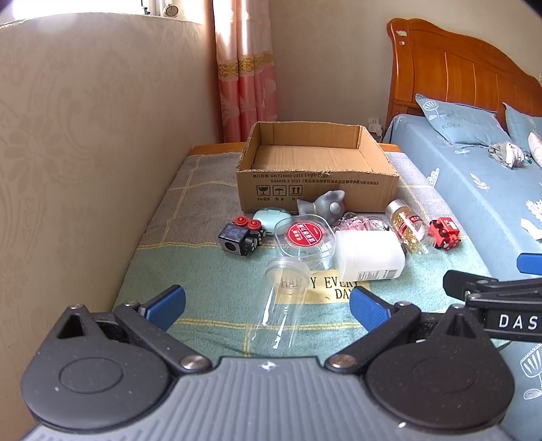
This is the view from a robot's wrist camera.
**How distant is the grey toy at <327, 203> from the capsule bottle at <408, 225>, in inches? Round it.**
I'd say 5 in.

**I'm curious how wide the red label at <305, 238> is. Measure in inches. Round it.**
Close to 2 in.

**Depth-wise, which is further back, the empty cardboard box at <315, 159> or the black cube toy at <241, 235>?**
the empty cardboard box

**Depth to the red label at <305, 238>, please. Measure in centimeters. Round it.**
It's about 31 cm away.

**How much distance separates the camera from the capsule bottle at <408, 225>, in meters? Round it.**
Close to 0.32 m.

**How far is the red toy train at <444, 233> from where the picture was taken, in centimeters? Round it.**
It's roughly 32 cm from the lens.

